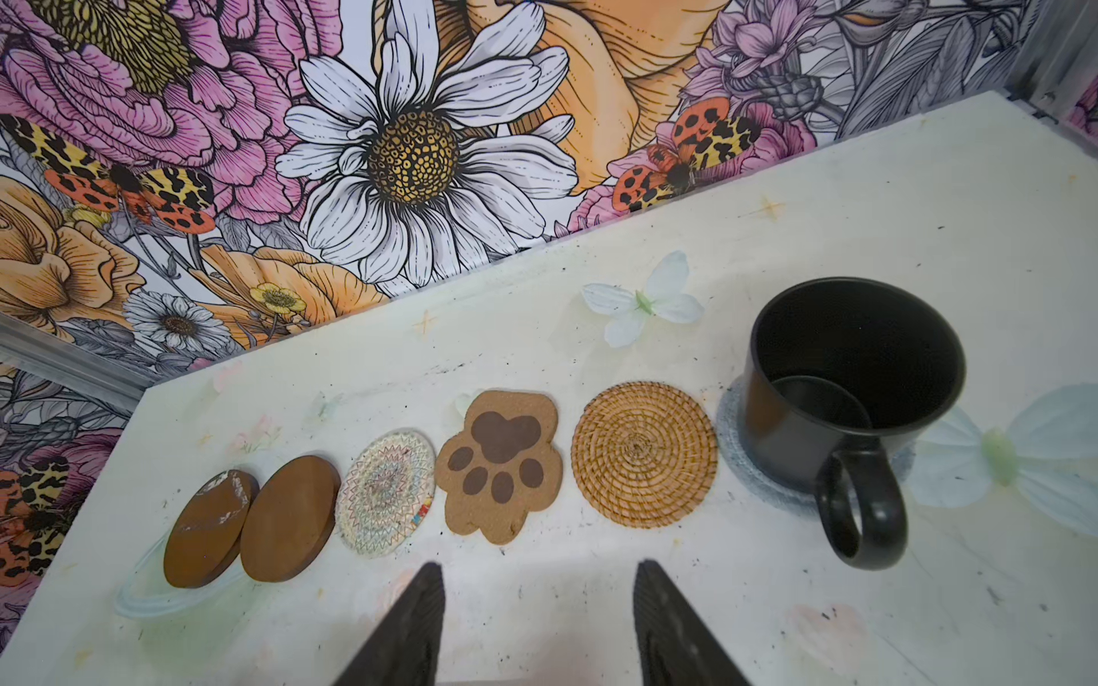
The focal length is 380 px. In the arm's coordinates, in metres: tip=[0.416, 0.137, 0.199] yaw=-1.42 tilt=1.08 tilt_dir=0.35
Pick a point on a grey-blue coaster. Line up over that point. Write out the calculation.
Grey-blue coaster: at (729, 430)
Where the gripper would land: (641, 612)
Offset right in the picture: about 0.078 m
Offset up in the picture: about 0.101 m
Picture right, in the arm's axes = (cos(yaw), sin(yaw)) = (cos(-1.42), sin(-1.42)) = (0.150, -0.989)
Picture up, in the arm's axes = (-sin(yaw), cos(yaw)) = (0.989, 0.150)
Move = offset right * picture right + offset up * picture up = 0.078 * (0.150, -0.989) + 0.101 * (0.989, 0.150) = (0.112, -0.062) m
New position = tip + move = (0.416, 0.137) + (0.112, -0.062) = (0.528, 0.075) m
Distance to move = sqrt(0.112^2 + (-0.062)^2) = 0.128 m
Lined up to begin with (within 0.02 m)? 0.128 >= 0.02, so no
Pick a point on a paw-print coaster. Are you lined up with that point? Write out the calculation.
Paw-print coaster: at (499, 466)
Where the gripper would land: (641, 612)
Offset right in the picture: about -0.101 m
Offset up in the picture: about 0.099 m
Picture right, in the arm's axes = (cos(yaw), sin(yaw)) = (cos(-1.42), sin(-1.42)) = (0.150, -0.989)
Picture up, in the arm's axes = (-sin(yaw), cos(yaw)) = (0.989, 0.150)
Move = offset right * picture right + offset up * picture up = -0.101 * (0.150, -0.989) + 0.099 * (0.989, 0.150) = (0.083, 0.115) m
New position = tip + move = (0.416, 0.137) + (0.083, 0.115) = (0.499, 0.252) m
Distance to move = sqrt(0.083^2 + 0.115^2) = 0.142 m
Lined up (within 0.02 m)? 0.142 >= 0.02, so no
